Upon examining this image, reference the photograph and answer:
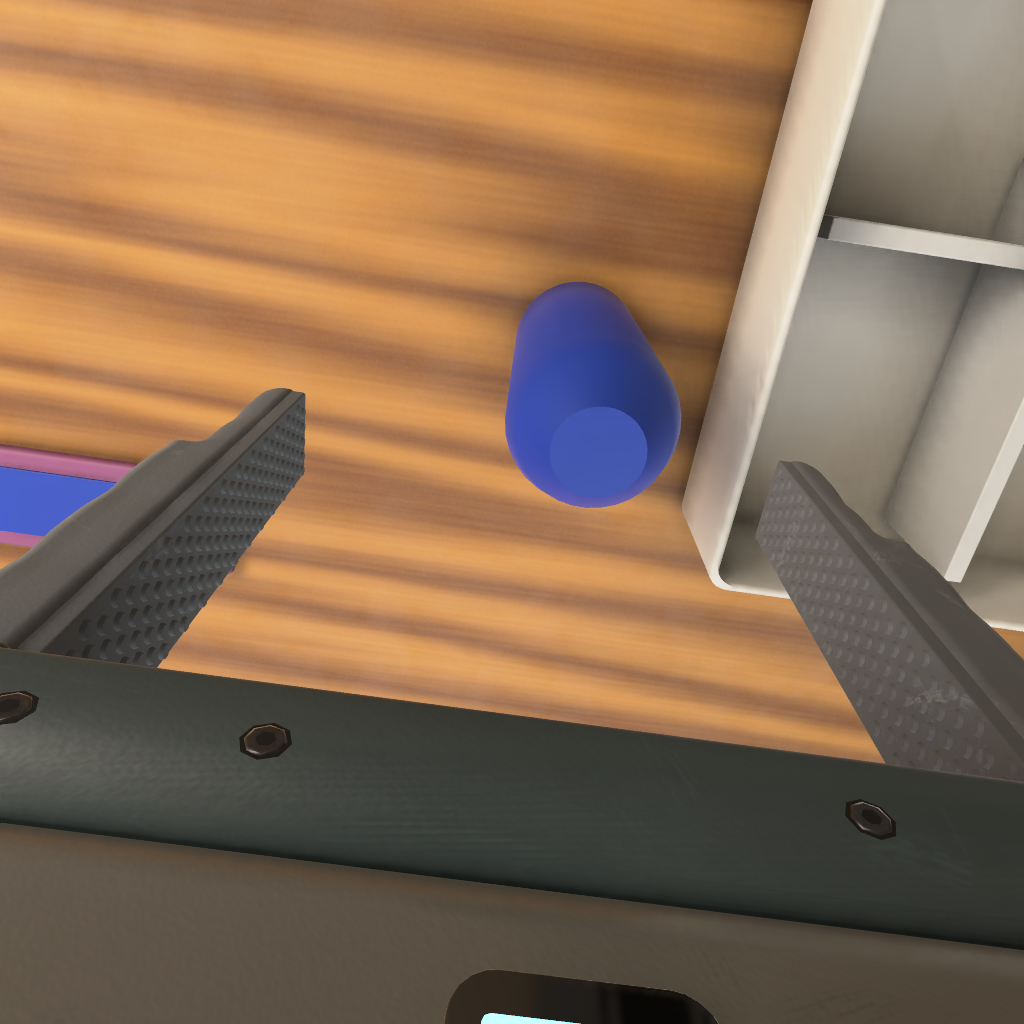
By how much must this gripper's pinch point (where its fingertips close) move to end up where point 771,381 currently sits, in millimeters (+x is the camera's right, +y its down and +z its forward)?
(113, -48, 139)

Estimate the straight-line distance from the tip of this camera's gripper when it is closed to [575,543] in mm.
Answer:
283

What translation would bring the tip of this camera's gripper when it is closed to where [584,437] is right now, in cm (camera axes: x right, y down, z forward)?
(1.9, -1.4, 5.9)

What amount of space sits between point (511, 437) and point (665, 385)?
62 millimetres

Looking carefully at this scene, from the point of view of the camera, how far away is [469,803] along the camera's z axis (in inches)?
2.66

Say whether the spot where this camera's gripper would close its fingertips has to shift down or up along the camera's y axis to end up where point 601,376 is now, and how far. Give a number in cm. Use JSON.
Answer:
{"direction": "up", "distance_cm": 3.6}

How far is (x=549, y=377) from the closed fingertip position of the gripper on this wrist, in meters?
0.077

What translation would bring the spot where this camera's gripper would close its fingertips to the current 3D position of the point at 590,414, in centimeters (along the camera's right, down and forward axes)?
(2.0, -2.2, 5.5)

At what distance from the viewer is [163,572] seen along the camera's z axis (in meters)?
0.127

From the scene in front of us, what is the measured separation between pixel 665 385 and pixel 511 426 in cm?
6.0

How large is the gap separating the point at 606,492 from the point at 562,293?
0.508ft

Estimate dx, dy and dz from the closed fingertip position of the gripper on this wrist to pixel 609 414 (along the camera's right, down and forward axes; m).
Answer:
(0.027, -0.022, 0.055)

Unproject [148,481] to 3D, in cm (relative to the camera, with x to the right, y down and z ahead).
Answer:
(-6.8, -0.6, 13.9)

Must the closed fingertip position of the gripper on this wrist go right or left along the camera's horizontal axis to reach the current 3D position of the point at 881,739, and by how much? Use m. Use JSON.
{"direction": "right", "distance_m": 0.060}

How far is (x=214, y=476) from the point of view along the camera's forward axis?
14.6 centimetres

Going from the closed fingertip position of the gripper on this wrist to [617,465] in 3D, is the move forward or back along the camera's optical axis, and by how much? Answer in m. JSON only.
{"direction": "forward", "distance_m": 0.063}

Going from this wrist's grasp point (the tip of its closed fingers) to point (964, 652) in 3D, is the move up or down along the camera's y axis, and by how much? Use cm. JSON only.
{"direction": "down", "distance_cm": 3.6}

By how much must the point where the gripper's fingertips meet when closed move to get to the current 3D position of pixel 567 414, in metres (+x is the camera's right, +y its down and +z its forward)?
(0.012, -0.022, 0.057)

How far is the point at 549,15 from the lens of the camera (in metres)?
0.366

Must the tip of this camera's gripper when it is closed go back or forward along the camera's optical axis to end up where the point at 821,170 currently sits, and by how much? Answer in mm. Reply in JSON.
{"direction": "forward", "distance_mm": 106}
